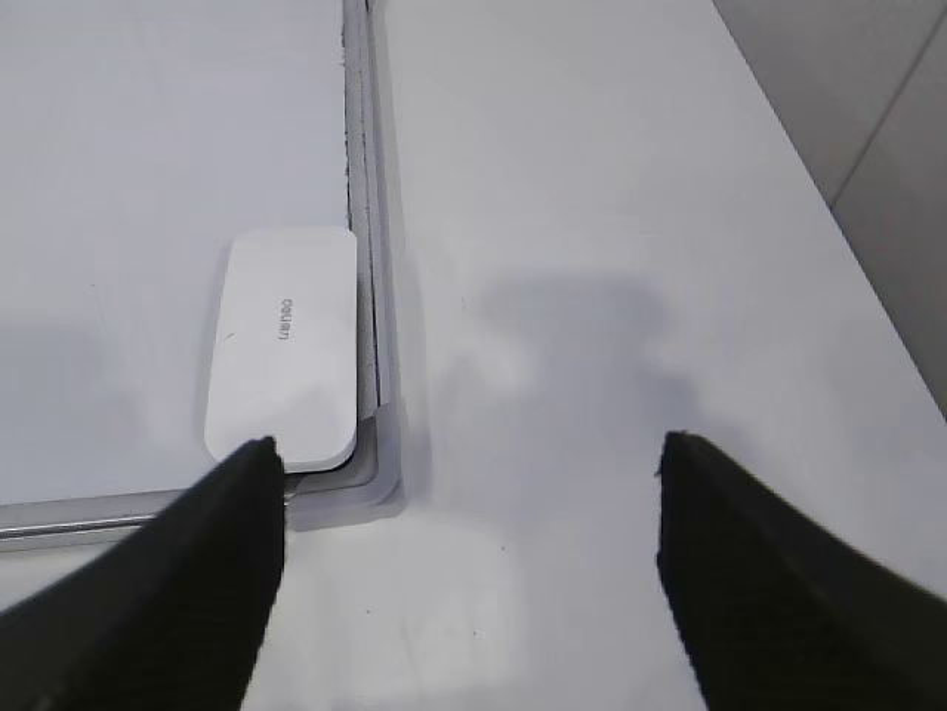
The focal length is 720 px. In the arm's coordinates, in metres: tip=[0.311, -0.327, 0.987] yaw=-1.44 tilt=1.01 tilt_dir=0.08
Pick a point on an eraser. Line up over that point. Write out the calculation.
Eraser: at (284, 344)
Spot straight below the gripper: (423, 672)
Offset right in the picture ≈ -0.066 m
Offset up in the picture ≈ 0.130 m
Picture right, in the arm's axes = (cos(yaw), sin(yaw)) = (cos(-1.44), sin(-1.44)) = (0.130, -0.991)
Picture up, in the arm's axes = (-sin(yaw), cos(yaw)) = (0.991, 0.130)
Move = offset right × picture right + offset up × picture up = -0.066 × (0.130, -0.991) + 0.130 × (0.991, 0.130) = (0.120, 0.082) m
New position = tip + move = (0.311, -0.327) + (0.120, 0.082) = (0.431, -0.245) m
Distance to move = √(0.120² + 0.082²) = 0.145 m
Lined up before moving (within 0.02 m)? 0.145 ≥ 0.02, so no
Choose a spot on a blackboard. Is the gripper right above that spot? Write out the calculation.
Blackboard: at (148, 179)
Spot straight below the gripper: (423, 672)
Offset right in the picture ≈ -0.166 m
Offset up in the picture ≈ 0.267 m
Picture right, in the arm's axes = (cos(yaw), sin(yaw)) = (cos(-1.44), sin(-1.44)) = (0.130, -0.991)
Picture up, in the arm's axes = (-sin(yaw), cos(yaw)) = (0.991, 0.130)
Move = offset right × picture right + offset up × picture up = -0.166 × (0.130, -0.991) + 0.267 × (0.991, 0.130) = (0.243, 0.199) m
New position = tip + move = (0.311, -0.327) + (0.243, 0.199) = (0.554, -0.128) m
Distance to move = √(0.243² + 0.199²) = 0.314 m
Lined up (within 0.02 m)? 0.314 ≥ 0.02, so no
